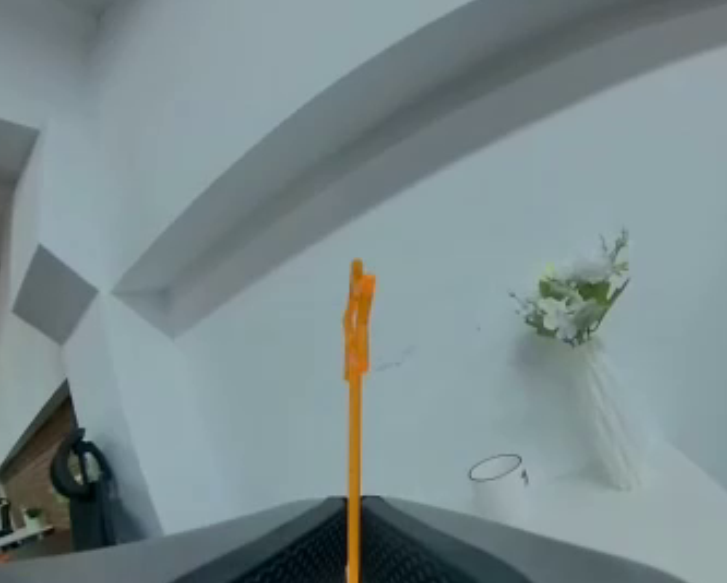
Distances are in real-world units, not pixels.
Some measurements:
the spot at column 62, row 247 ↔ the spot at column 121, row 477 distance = 62.1 cm.
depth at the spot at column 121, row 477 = 63.8 cm.
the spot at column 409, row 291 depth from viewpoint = 58.6 cm.
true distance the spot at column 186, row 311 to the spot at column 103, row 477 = 50.1 cm.
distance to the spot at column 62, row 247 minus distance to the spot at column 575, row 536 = 39.1 cm.
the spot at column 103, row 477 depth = 62.4 cm.
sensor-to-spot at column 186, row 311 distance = 83.4 cm.
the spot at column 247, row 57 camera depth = 59.6 cm.
